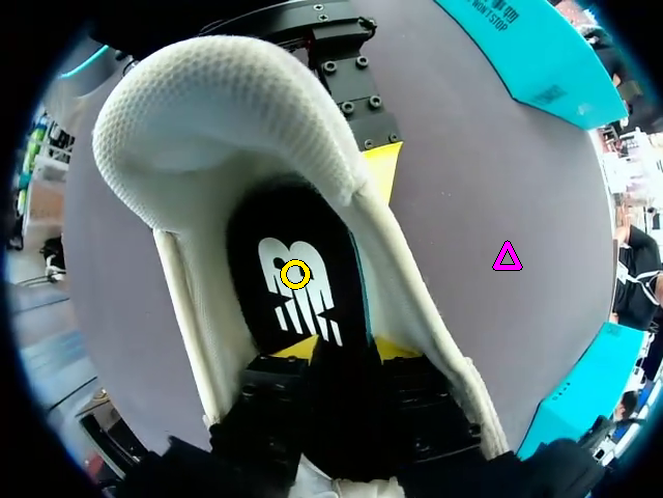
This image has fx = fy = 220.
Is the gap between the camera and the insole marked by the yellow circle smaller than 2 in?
no
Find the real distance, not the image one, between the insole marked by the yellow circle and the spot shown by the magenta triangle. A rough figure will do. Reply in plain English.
The 3D distance between the insole marked by the yellow circle and the spot shown by the magenta triangle comes to 6 in.
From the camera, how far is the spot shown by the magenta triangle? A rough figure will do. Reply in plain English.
The depth of the spot shown by the magenta triangle is 6 in.
